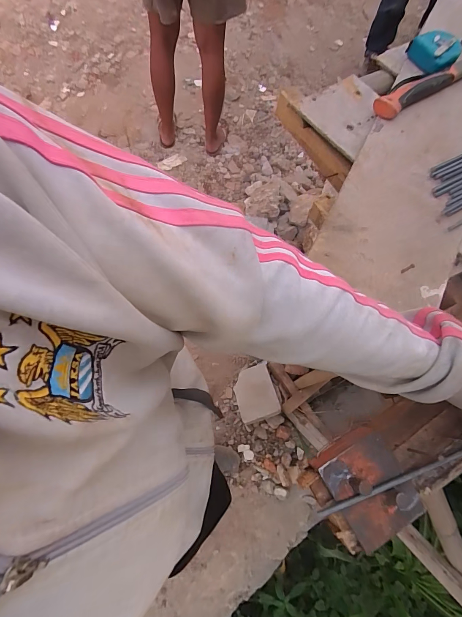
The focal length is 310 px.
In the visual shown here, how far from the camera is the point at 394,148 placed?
534 mm

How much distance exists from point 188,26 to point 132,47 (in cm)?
36.9

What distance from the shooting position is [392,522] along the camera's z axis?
351mm

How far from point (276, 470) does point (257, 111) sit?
6.353 ft

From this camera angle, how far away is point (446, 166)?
0.513 m

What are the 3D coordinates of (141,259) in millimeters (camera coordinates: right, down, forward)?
(-49, -27, 174)

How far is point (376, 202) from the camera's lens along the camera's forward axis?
1.620ft

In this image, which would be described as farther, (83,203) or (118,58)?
(118,58)

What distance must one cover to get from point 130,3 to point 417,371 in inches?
104.63

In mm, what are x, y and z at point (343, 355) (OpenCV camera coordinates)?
(99, 41, 273)

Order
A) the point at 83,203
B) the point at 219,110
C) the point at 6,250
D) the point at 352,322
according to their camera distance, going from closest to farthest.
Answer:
the point at 6,250 → the point at 83,203 → the point at 352,322 → the point at 219,110

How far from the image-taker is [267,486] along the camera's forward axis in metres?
1.232

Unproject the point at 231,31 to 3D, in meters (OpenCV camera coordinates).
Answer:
(0.005, -1.713, 1.912)

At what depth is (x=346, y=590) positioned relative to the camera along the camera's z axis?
126.1 cm

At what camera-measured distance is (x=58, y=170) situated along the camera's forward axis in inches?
5.88

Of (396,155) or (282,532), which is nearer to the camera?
(396,155)

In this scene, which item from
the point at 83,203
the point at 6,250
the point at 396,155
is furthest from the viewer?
the point at 396,155

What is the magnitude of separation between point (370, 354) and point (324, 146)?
0.462 meters

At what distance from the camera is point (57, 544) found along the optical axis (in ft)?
0.472

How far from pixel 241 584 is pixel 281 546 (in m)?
0.185

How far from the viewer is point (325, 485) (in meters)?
0.366

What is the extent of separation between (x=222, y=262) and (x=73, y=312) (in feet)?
0.334

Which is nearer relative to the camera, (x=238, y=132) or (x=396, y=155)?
(x=396, y=155)
